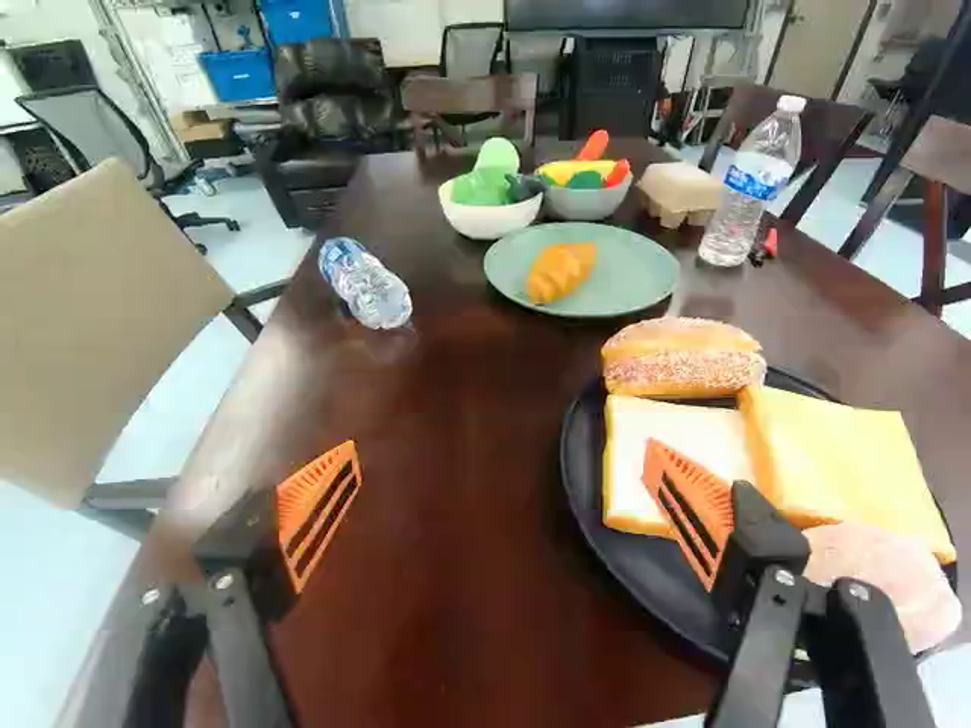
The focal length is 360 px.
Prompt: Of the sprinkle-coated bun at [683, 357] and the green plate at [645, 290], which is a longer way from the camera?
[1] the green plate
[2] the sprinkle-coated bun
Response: [1]

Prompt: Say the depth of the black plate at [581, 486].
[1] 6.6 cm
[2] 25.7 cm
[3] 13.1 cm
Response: [2]

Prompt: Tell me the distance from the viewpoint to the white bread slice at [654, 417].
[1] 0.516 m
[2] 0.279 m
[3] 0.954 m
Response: [2]

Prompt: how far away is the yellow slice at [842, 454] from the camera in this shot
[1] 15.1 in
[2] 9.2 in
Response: [2]

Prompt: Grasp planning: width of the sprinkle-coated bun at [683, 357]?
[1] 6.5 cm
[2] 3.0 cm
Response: [1]

